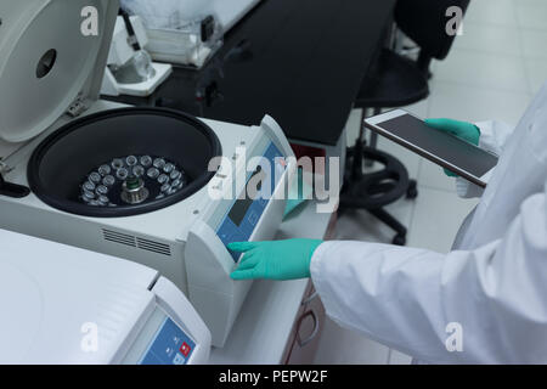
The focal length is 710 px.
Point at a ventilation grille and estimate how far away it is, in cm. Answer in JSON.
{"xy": [136, 242], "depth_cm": 111.8}
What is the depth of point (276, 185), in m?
1.248
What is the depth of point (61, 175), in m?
1.312
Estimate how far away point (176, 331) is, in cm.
102.6
